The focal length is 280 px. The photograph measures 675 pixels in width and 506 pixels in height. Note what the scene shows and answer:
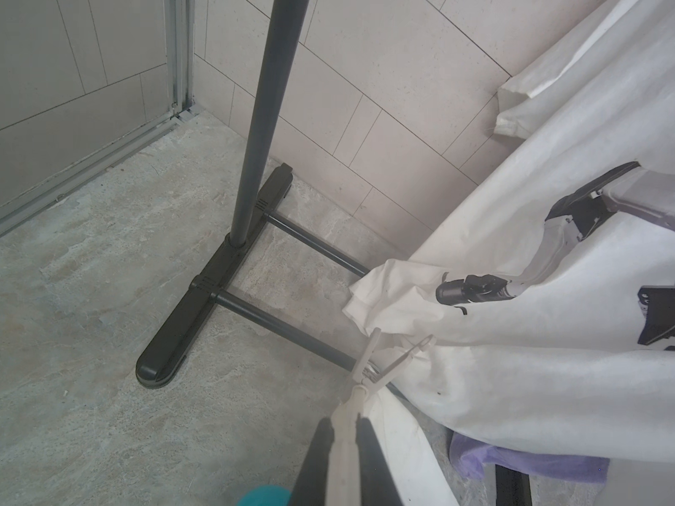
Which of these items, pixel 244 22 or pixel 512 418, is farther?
pixel 244 22

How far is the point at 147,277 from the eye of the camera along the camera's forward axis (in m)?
0.370

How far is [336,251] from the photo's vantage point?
496 mm

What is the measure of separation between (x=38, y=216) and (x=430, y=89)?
55.8 centimetres

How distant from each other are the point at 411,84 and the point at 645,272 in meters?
0.377

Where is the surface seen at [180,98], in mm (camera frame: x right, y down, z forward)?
(-277, -255, 520)

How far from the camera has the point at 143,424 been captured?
11.80 inches

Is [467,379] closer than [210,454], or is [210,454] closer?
[210,454]

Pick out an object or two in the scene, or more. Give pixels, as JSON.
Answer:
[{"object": "white hanger", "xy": [356, 396]}]

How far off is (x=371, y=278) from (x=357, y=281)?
44 mm

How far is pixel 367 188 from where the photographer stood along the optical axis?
583 mm

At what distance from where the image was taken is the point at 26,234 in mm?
341

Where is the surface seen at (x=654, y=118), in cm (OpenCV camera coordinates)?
(30.2, -12.0, 26.7)

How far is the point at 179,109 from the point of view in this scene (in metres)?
0.528

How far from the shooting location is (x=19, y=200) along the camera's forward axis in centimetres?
36.6

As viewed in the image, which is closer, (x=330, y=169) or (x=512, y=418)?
(x=512, y=418)

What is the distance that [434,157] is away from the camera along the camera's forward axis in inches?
20.01

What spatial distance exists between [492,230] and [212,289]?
0.372 m
